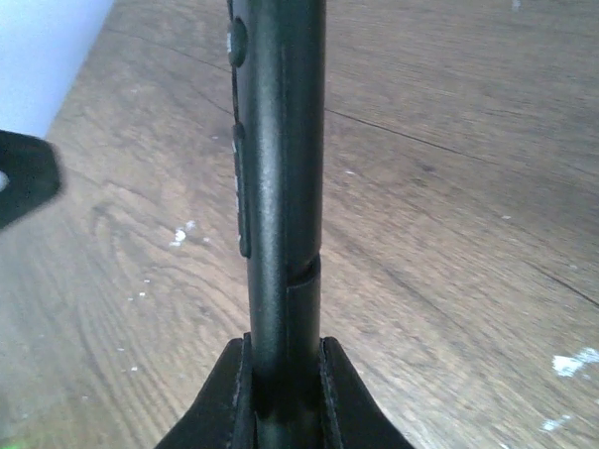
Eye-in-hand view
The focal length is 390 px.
How long would a straight line from pixel <508, 114> to the remote control at <279, 132> be? In inches, please. Answer in a sentence.
In the real scene, pixel <508, 114> and the remote control at <279, 132> are separated by 7.8 inches, point to point.
How far into the scene is the remote control at <279, 132>, counting from the camera? In inches, please. Answer in a sentence.
Relative to the camera, the remote control at <279, 132> sits at a depth of 2.1 inches.
how far away is pixel <206, 418> from the camera in this shot
In inches, please. Answer in a sentence.
The z-distance from the camera to pixel <206, 418> is 2.3 inches.
Given pixel <156, 229> and pixel <565, 128>, return the one closer to the camera. Answer in a sentence.
Comparing how far pixel <156, 229> and pixel <565, 128> are from the camera, the nearer is pixel <565, 128>.
How far does pixel <414, 74> sit from pixel <206, 418>? In inches, please. Answer in a sentence.
A string stretched from pixel <206, 418> to pixel <414, 74> would measure 9.4 inches.
What's the distance from my viewpoint to pixel <327, 54>? In inches, please. Answer in a sentence.
Pixel <327, 54> appears at a camera distance of 11.2 inches.
the camera and pixel <153, 327> less than 30 inches apart?
yes
Give me the depth of pixel <414, 74>. In inches, please. Answer in a sentence.
The range from the camera to pixel <414, 74> is 9.6 inches.
